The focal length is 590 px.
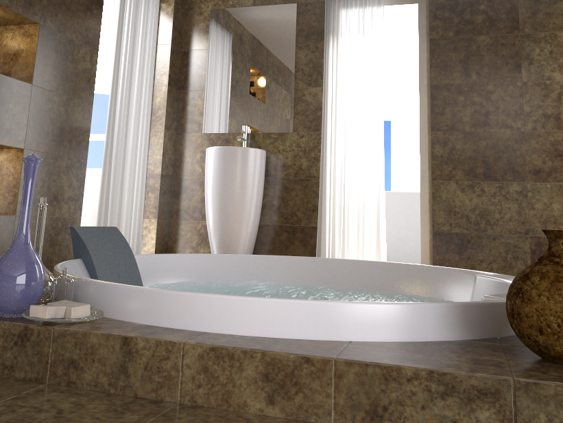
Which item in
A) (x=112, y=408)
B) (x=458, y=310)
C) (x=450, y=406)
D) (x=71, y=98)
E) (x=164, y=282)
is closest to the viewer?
(x=450, y=406)

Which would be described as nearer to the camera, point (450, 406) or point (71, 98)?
point (450, 406)

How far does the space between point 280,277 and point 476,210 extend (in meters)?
1.81

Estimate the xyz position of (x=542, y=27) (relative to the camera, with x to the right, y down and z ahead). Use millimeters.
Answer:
(1882, -1308, 4134)

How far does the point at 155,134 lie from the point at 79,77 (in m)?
1.19

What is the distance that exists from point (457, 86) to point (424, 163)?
0.62 meters

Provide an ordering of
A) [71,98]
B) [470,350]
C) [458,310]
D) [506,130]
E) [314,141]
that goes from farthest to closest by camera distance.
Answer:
[314,141]
[506,130]
[71,98]
[458,310]
[470,350]

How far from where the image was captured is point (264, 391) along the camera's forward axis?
131cm

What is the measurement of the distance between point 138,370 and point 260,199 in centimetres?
311

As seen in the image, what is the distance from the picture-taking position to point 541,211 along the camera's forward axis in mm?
4135

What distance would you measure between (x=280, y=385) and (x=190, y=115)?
3.84m

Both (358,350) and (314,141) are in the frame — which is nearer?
(358,350)

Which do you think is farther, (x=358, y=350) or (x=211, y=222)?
(x=211, y=222)

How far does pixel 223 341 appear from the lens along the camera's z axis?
54.4 inches

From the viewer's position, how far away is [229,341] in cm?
139

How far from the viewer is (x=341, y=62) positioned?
4.49 m

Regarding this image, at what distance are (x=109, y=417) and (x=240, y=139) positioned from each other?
3.46 m

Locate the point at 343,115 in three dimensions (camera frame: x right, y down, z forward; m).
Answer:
(0.47, -0.73, 4.49)

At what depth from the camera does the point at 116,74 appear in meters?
3.90

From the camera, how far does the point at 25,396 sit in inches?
53.3

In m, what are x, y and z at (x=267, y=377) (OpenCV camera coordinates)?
(-0.03, 0.33, 1.31)

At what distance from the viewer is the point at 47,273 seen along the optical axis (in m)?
1.72

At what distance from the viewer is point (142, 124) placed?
169 inches
